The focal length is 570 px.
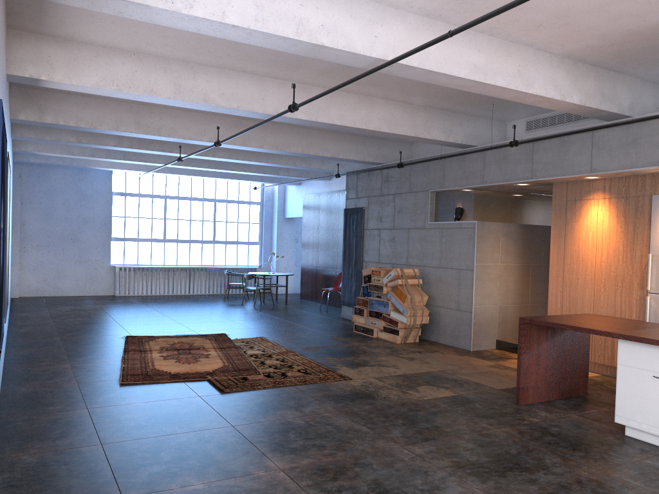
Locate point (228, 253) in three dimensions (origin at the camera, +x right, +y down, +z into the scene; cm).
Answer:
(-404, -20, 1831)

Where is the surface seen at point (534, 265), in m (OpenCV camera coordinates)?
(3.19, 0.10, 10.06)

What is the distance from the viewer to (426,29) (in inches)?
223

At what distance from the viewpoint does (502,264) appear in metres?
9.67

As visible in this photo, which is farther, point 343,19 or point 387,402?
point 387,402

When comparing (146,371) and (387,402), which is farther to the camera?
(146,371)

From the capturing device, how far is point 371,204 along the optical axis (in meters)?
12.1

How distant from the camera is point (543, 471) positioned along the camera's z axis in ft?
14.3

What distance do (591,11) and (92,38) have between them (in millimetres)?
5387

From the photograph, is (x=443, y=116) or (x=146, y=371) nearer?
(x=146, y=371)

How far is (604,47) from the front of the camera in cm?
632

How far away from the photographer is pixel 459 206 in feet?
32.3

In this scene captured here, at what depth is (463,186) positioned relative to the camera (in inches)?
378

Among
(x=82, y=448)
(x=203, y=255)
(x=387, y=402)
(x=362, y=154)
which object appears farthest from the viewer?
(x=203, y=255)

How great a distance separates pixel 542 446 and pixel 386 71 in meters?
3.87

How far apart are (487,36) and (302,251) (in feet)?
38.9

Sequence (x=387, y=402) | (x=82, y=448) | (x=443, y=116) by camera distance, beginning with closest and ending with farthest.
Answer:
(x=82, y=448) → (x=387, y=402) → (x=443, y=116)

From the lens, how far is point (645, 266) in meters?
7.32

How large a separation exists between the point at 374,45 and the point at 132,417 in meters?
4.17

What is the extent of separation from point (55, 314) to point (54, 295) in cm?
414

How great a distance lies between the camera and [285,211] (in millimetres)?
18614

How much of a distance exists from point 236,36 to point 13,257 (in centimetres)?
1293

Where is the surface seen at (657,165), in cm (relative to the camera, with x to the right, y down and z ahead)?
(357, -110, 670)
